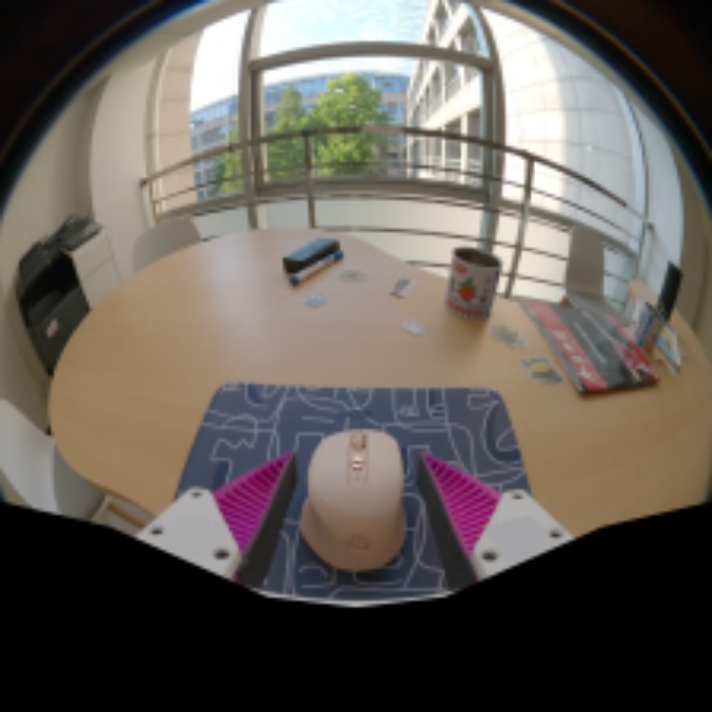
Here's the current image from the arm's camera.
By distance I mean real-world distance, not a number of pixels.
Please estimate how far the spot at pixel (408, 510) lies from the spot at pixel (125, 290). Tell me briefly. Estimated: 801 mm.
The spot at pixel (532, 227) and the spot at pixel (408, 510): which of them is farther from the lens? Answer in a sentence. The spot at pixel (532, 227) sits farther back.
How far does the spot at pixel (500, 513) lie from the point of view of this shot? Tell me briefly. Roughly 83 mm from the viewpoint.
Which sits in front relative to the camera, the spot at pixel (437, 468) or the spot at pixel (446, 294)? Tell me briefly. Looks like the spot at pixel (437, 468).
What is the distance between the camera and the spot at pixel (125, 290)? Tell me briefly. 532 mm, roughly.
